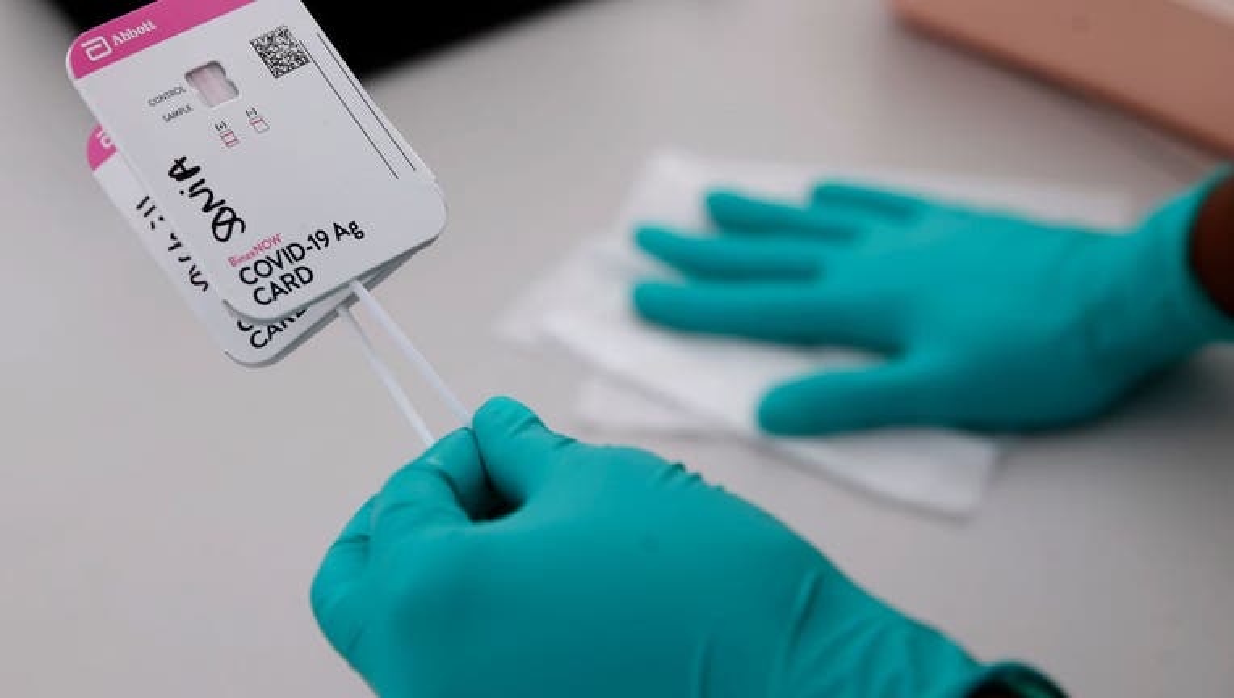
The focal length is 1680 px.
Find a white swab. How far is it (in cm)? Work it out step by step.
Position in the image: (412, 353)
Edges: (352, 280), (470, 422)
Apparent size = sqrt((470 - 352)^2 + (422 - 280)^2) = 185 px
Real size: about 4.8 cm
Depth = focal length * real size / apparent size = 1680 * 4.8 / 185 = 43.6 cm
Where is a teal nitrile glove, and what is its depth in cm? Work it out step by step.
Position in the image: (939, 306)
Edges: (638, 286), (1229, 325)
Apparent size = sqrt((1229 - 638)^2 + (325 - 286)^2) = 592 px
Real size: about 21.7 cm
Depth = focal length * real size / apparent size = 1680 * 21.7 / 592 = 61.6 cm
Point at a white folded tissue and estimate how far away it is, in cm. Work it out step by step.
Position in the image: (747, 369)
Edges: (514, 311), (1124, 223)
Apparent size = sqrt((1124 - 514)^2 + (311 - 223)^2) = 616 px
Real size: about 22.8 cm
Depth = focal length * real size / apparent size = 1680 * 22.8 / 616 = 62.2 cm
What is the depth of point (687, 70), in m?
0.70
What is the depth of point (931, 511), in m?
0.58
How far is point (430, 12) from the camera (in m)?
0.66
